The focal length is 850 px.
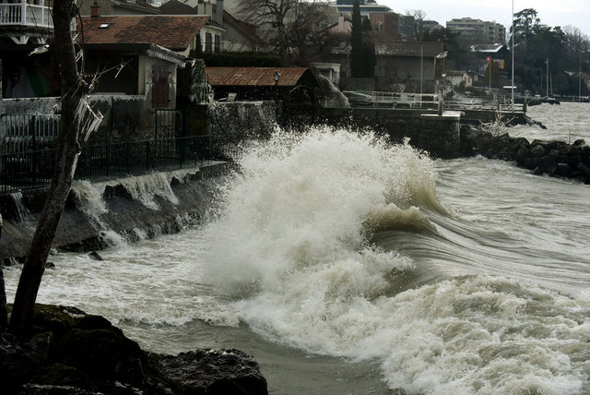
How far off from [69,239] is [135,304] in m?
4.12

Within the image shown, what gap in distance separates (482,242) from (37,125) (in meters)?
10.2

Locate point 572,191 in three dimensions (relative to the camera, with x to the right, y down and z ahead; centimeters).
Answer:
(1105, -24, 3381)

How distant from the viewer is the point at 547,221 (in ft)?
77.4

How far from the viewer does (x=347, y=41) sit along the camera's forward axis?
76062mm

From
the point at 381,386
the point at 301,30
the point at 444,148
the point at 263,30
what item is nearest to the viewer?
the point at 381,386

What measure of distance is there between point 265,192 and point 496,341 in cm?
759

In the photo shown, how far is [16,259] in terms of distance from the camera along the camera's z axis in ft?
45.9

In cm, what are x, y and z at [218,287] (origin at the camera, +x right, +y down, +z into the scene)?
(-123, 144, 1359)

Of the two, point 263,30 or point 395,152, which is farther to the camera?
point 263,30

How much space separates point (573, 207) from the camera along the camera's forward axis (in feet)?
93.0

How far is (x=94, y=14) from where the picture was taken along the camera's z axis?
37.8 metres

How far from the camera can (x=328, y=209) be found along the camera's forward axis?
15.5 metres

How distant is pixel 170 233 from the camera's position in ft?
62.4

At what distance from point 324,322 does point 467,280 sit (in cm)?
211

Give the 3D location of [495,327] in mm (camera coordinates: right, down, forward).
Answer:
(2371, 1532, 10055)

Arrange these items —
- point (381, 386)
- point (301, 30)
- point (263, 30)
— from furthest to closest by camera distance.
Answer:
point (263, 30), point (301, 30), point (381, 386)

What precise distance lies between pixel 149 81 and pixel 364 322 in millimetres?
16507

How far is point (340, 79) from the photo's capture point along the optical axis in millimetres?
70812

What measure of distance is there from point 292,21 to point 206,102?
3910 cm

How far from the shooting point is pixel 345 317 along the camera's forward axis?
439 inches

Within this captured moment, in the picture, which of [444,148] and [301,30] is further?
[301,30]

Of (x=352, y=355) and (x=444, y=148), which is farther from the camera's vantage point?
(x=444, y=148)
